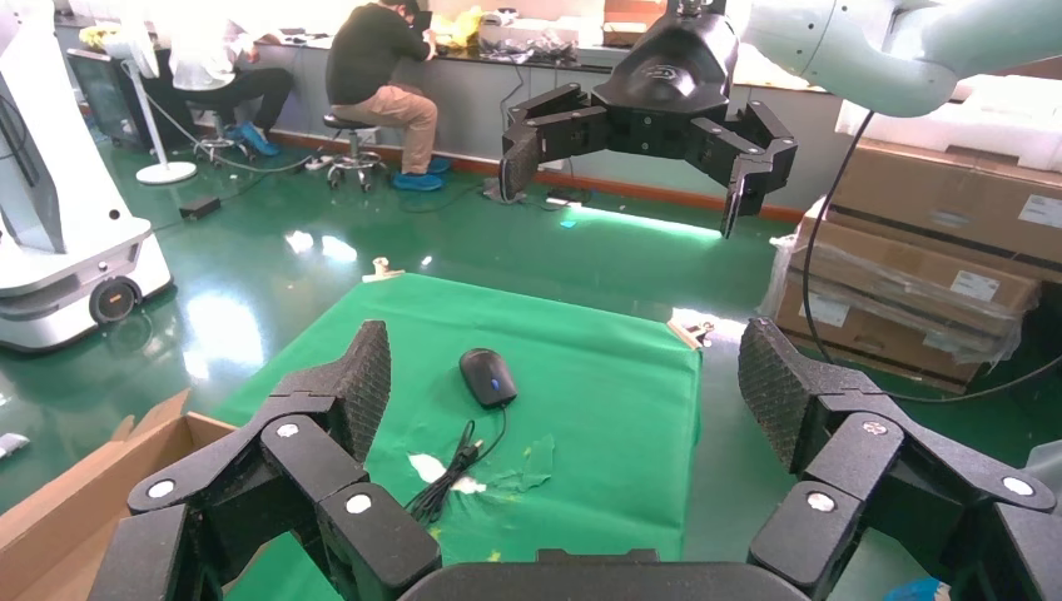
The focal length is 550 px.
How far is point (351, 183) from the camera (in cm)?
346.9
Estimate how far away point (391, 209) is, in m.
3.15
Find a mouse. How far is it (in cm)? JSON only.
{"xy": [485, 369], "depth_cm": 73.2}
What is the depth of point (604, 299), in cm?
240.1
